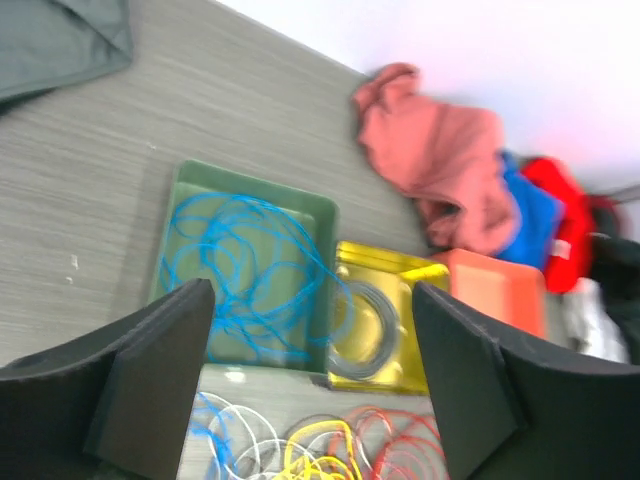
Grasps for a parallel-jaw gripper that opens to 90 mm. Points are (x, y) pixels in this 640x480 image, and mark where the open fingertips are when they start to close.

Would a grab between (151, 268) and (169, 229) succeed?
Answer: No

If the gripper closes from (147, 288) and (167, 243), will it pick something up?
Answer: No

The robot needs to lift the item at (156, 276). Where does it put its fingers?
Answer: [[145, 257], [173, 263]]

